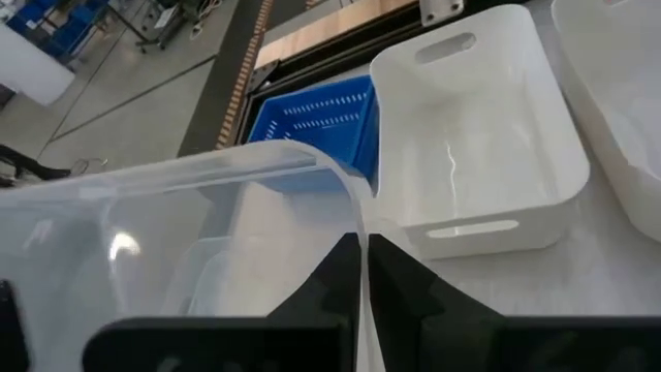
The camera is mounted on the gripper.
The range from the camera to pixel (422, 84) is 35.2 cm.
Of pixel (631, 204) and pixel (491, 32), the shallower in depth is pixel (631, 204).
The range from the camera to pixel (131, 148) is 287.8 cm.
